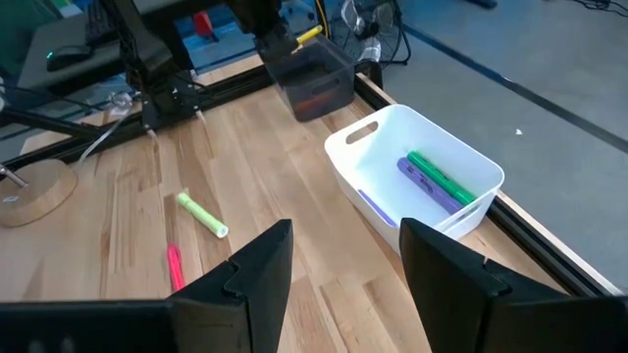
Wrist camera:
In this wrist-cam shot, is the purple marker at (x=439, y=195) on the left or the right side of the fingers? right
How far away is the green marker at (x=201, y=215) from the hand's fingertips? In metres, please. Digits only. 0.41
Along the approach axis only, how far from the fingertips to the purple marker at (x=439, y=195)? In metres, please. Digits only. 0.29
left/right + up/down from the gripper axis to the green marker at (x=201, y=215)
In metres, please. left by 0.19 / down by 0.17
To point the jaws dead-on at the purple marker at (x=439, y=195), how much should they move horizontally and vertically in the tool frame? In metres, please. right by 0.15 / down by 0.12
